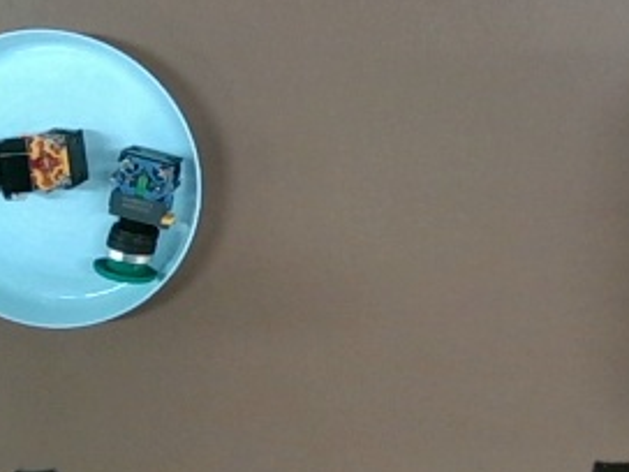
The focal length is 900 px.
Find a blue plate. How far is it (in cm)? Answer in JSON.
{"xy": [15, 255], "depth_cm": 57.0}
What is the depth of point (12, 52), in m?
0.547
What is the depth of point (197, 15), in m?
0.545
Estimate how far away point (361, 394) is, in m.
0.581
